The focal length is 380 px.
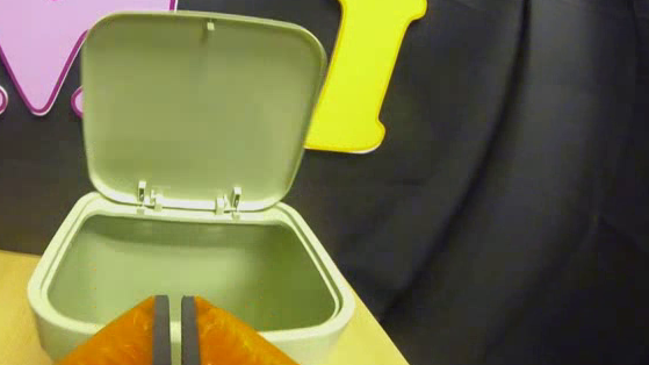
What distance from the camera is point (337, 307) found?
0.763 feet

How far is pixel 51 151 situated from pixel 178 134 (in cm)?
26.9

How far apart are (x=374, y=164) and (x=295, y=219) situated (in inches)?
12.43

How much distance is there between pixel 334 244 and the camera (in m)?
0.690

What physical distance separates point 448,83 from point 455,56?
5.1 centimetres

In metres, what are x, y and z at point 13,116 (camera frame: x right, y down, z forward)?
(-0.385, -0.090, 0.345)

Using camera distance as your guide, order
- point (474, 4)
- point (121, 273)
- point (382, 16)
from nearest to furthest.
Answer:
1. point (121, 273)
2. point (382, 16)
3. point (474, 4)

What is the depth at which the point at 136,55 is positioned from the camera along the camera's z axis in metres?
0.229

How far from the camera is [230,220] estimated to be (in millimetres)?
316

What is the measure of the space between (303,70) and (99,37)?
0.158m

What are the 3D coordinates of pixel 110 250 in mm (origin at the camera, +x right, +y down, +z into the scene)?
(-179, 73, 283)

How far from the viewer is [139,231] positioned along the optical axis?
28.9 centimetres

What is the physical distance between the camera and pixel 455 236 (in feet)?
2.499

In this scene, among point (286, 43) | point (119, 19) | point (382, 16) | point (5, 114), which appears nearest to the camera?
point (119, 19)

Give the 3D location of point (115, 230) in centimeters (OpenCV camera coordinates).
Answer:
(-17.1, 5.0, 27.8)

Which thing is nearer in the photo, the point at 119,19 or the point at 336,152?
the point at 119,19

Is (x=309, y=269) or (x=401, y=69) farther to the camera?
(x=401, y=69)

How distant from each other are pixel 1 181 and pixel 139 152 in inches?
13.19

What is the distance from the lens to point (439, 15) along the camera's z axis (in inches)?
20.29

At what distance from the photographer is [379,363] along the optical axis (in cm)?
48.5

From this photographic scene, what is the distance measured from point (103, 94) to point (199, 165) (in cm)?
10.4

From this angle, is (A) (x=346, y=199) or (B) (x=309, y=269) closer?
(B) (x=309, y=269)

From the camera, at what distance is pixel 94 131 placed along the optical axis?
0.251 meters
